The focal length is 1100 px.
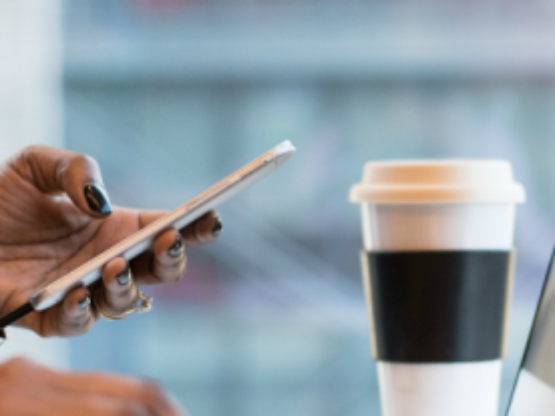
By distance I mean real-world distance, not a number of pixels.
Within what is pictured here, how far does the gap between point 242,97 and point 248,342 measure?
489 millimetres

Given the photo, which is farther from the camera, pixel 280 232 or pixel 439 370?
pixel 280 232

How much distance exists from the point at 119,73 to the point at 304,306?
1.98 feet

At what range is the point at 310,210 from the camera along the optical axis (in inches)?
85.0

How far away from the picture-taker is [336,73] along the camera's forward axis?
222cm

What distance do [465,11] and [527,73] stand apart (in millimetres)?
181

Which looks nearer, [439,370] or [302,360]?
[439,370]

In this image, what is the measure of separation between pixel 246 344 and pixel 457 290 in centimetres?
152

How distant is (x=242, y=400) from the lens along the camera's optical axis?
2.27 metres

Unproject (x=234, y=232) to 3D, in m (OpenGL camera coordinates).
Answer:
(-0.08, -0.05, -2.20)

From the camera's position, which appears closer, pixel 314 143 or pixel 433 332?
pixel 433 332

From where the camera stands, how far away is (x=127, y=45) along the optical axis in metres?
2.30

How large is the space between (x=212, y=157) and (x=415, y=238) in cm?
149

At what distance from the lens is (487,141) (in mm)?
2149

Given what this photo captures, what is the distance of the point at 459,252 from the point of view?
2.40 ft

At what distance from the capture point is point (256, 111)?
2.20 meters

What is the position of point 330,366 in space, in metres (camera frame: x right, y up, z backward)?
(0.11, -0.32, -2.21)

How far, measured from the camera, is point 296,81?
7.28 feet

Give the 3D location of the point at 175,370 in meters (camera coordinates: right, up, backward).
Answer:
(-0.21, -0.33, -2.28)

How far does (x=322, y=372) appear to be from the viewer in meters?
2.22

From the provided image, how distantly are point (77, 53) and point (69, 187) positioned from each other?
165 cm
